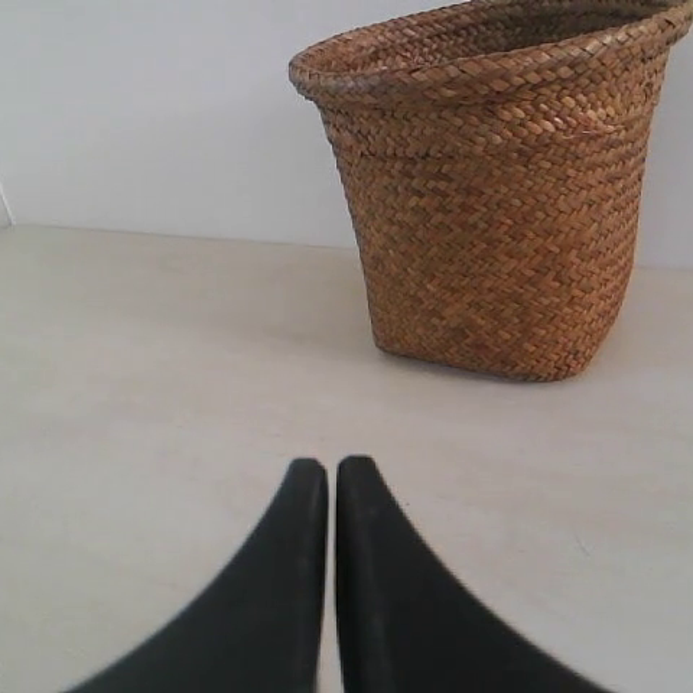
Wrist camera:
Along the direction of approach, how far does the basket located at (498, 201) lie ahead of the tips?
~33.2 cm
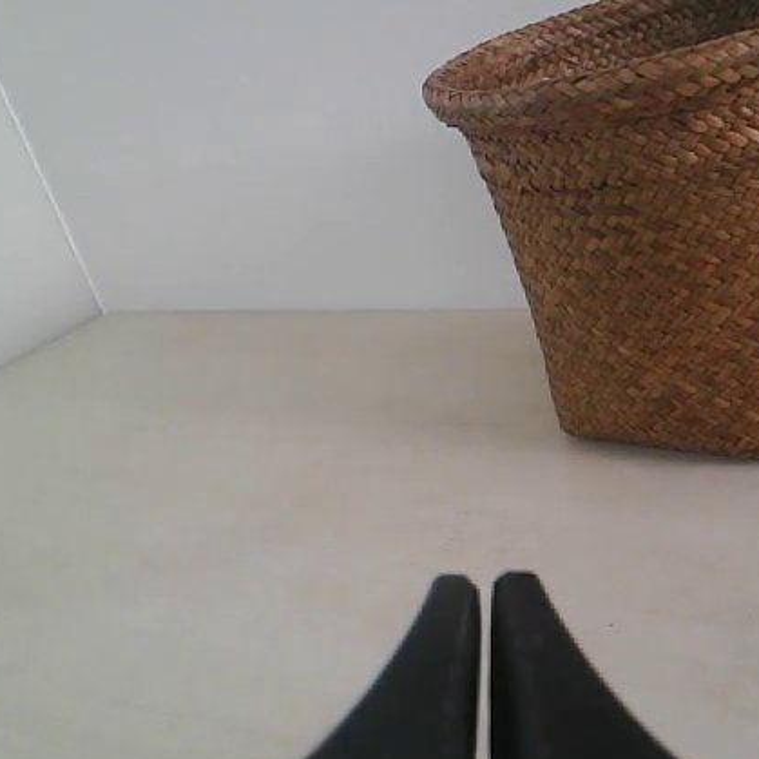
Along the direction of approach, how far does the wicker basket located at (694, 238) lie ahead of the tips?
~33.3 cm
